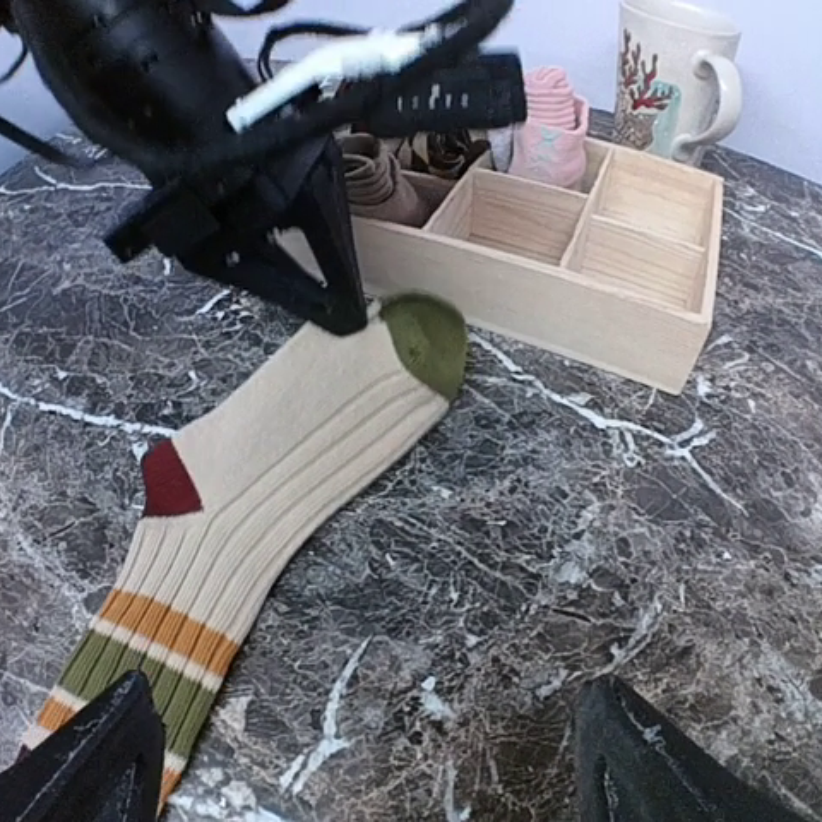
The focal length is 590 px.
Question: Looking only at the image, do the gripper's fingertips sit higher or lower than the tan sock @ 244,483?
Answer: The gripper's fingertips are lower in the image.

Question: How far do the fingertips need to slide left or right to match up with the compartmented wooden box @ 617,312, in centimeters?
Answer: About 12.0 centimeters to the right, I think.

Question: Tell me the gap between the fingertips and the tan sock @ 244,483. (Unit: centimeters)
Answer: 18.4 centimeters.

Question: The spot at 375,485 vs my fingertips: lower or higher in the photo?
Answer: The spot at 375,485 is higher in the photo.

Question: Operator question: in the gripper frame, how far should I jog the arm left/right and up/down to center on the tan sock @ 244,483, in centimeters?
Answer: You'd move 6.0 centimeters to the left and 5.8 centimeters down.

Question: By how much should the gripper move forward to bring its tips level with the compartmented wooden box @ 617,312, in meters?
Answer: I'd say 0.201 meters.

